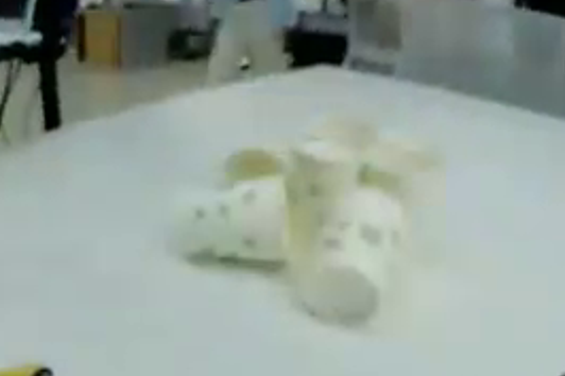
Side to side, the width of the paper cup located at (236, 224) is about 5.7 cm.
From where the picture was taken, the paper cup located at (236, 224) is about 33.4 cm away.
